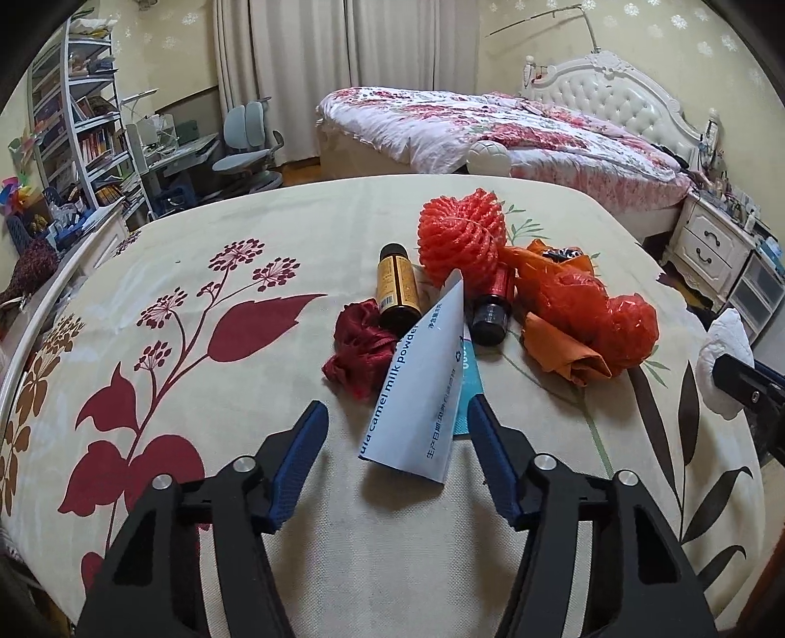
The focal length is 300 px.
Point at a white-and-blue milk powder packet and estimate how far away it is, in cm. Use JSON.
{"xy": [422, 388], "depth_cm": 11.4}
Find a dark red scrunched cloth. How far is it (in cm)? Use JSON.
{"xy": [356, 354], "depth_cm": 14.2}
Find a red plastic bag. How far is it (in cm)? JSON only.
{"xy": [589, 314], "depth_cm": 12.5}
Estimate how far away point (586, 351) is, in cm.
12.4
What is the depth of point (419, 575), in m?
0.088
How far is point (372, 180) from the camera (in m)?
0.351
